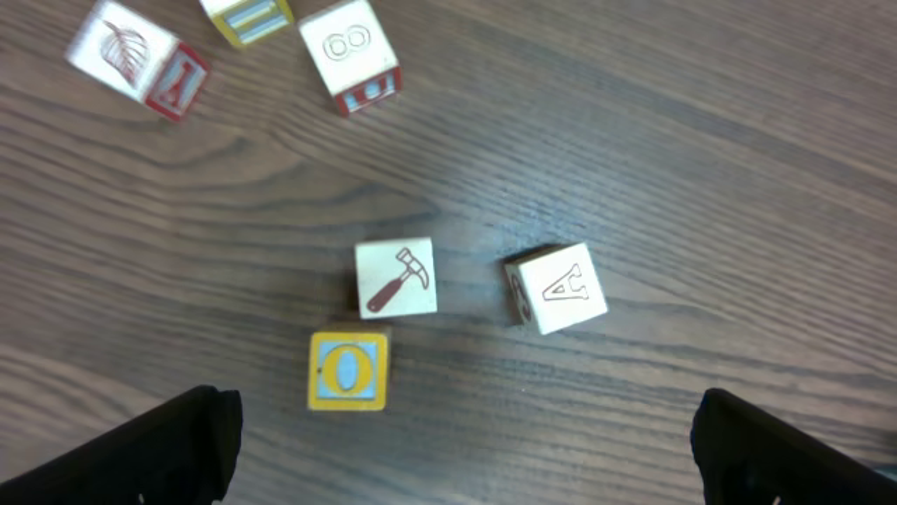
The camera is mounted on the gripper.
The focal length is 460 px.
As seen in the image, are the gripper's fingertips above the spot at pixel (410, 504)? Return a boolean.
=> true
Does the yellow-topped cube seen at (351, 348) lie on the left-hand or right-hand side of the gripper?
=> left
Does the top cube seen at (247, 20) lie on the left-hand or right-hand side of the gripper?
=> left
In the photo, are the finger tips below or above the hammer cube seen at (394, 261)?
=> below
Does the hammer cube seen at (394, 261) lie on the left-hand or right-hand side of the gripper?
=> left
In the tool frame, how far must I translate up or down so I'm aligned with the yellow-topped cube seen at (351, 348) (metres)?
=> 0.039 m down
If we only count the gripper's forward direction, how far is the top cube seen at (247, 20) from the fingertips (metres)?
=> 0.143 m
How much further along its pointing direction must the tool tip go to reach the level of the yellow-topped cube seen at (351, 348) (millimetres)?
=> 72 mm
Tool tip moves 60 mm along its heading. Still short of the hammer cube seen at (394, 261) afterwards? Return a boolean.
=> true
